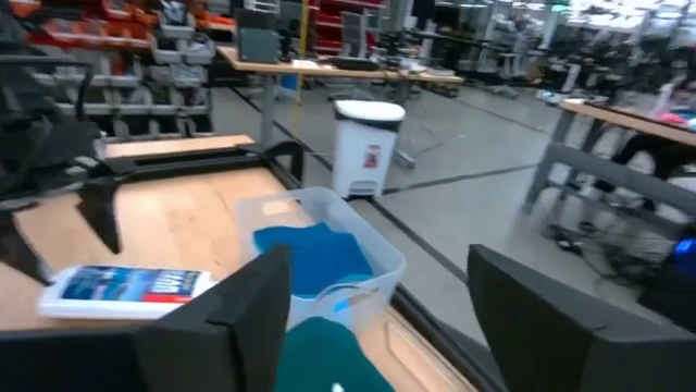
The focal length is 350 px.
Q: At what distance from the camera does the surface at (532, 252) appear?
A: About 217.1 cm from the camera.
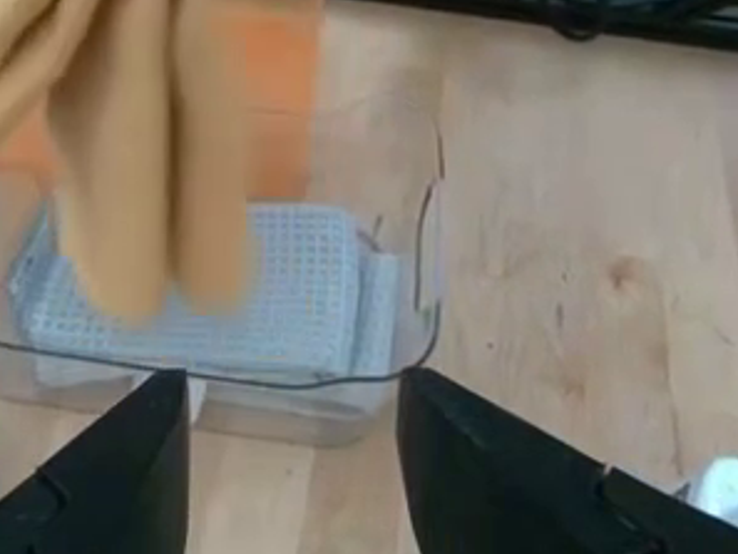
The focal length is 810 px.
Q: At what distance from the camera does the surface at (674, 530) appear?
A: About 6.9 cm from the camera.
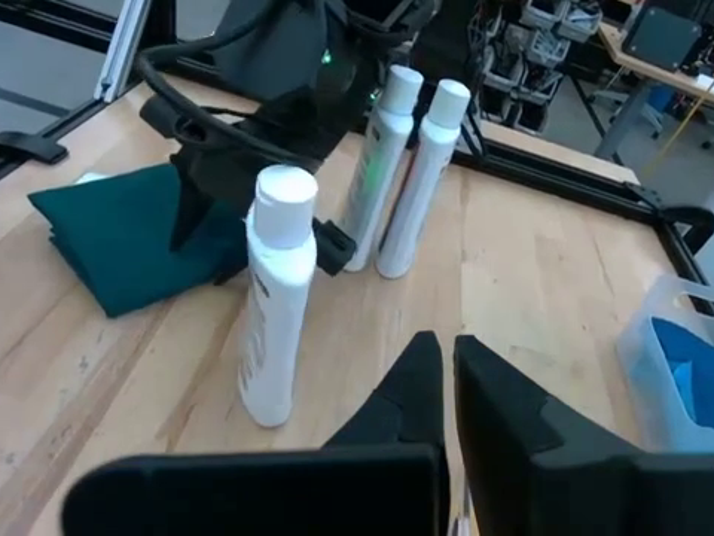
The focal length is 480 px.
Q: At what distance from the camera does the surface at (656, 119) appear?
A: About 382.3 cm from the camera.
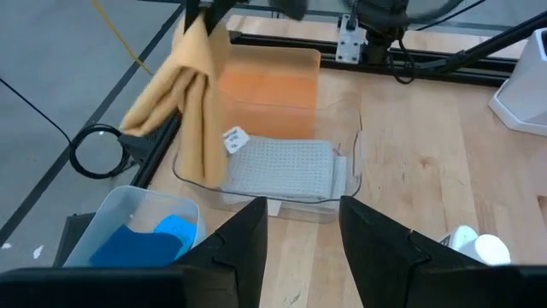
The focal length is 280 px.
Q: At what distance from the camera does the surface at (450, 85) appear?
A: About 57.7 cm from the camera.
